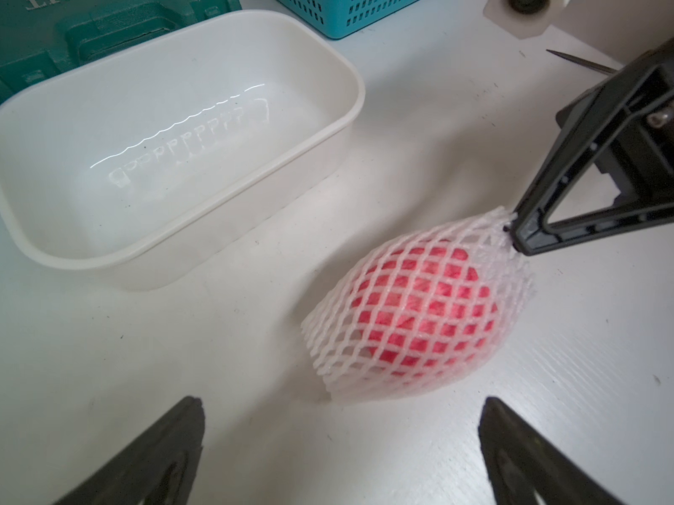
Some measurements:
**Question:** I'm trying to tell which is farther from the camera, point (604, 380) or point (176, 20).
**Answer:** Point (176, 20).

**Question:** I'm trying to tell which is farther from the camera, point (36, 427) or point (17, 86).
**Answer:** Point (17, 86).

**Question:** I'm trying to tell which is farther from the camera, point (371, 29) or point (665, 353).
**Answer:** Point (371, 29).

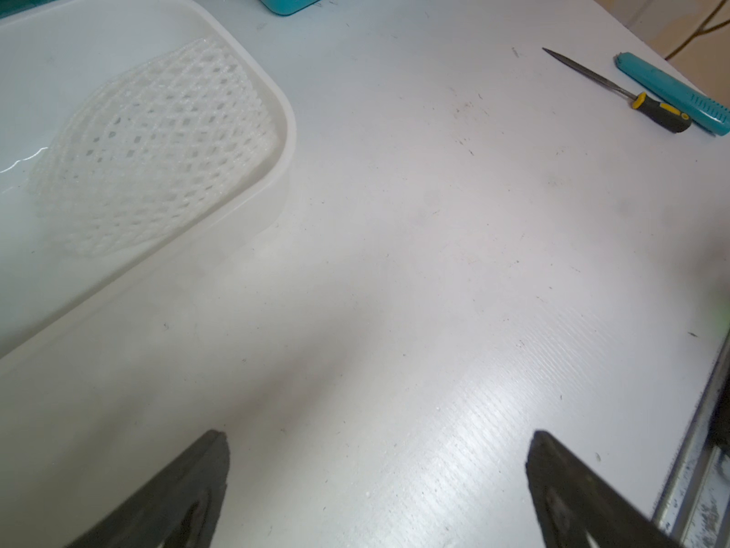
**Question:** I'm trying to tell which is farther from the camera, point (500, 27) or point (462, 263).
**Answer:** Point (500, 27).

**Question:** I'm trying to tell which is farther from the camera, point (141, 39) or point (381, 39).
**Answer:** Point (381, 39).

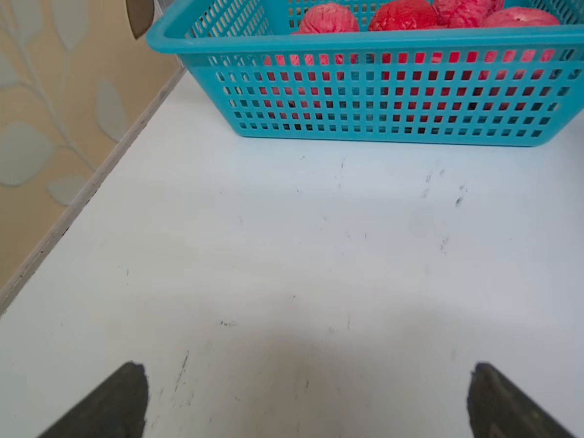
**Question:** I'm trying to tell which is farther from the camera, point (233, 12) or point (268, 259).
**Answer:** Point (233, 12).

**Question:** I'm trying to tell which is farther from the camera, point (344, 99) or point (198, 161).
**Answer:** Point (198, 161).

